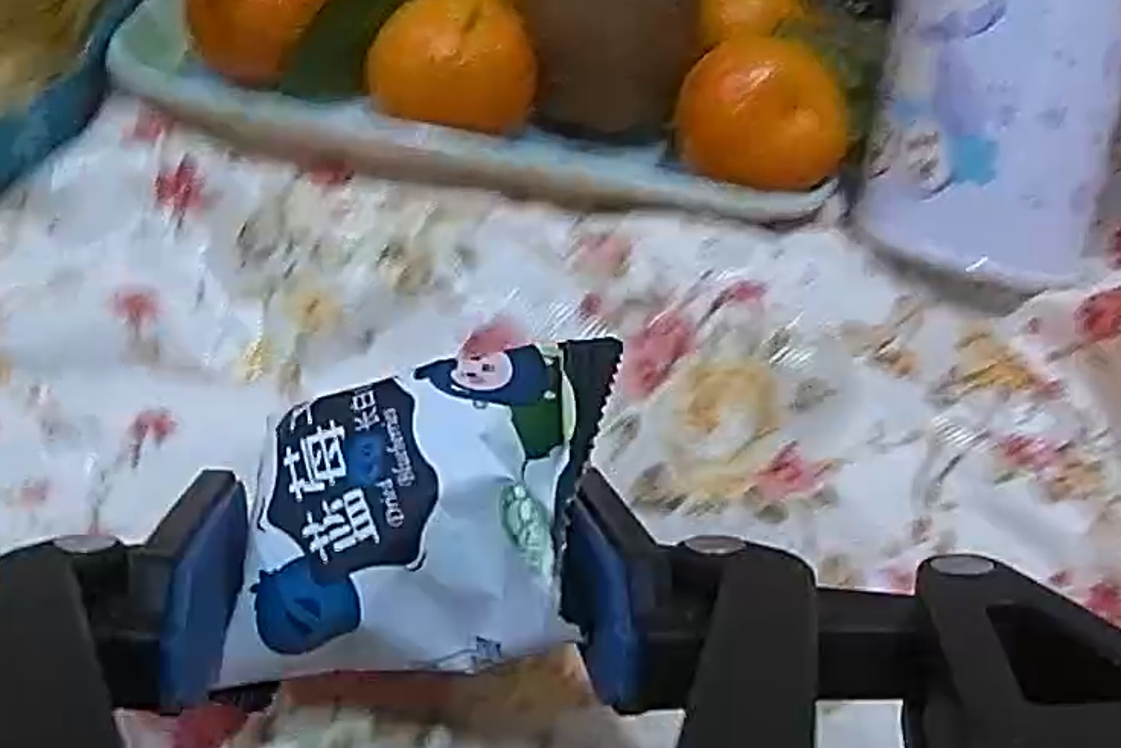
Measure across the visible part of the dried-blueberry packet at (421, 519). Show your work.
True span ≈ 3.6 cm
Opposite edges: (414, 369), (430, 672)
Apparent span = √((430 − 414)² + (672 − 369)²) = 303 px
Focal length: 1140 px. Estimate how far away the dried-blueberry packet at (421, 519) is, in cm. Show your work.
Distance = focal length × true span / apparent span = 1140 × 3.6 / 303 = 13.5 cm
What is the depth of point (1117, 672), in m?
0.066
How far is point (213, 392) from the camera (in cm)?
21.0
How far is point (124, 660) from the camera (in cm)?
9.0
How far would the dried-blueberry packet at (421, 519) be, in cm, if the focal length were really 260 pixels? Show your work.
Distance = focal length × true span / apparent span = 260 × 3.6 / 303 = 3.1 cm
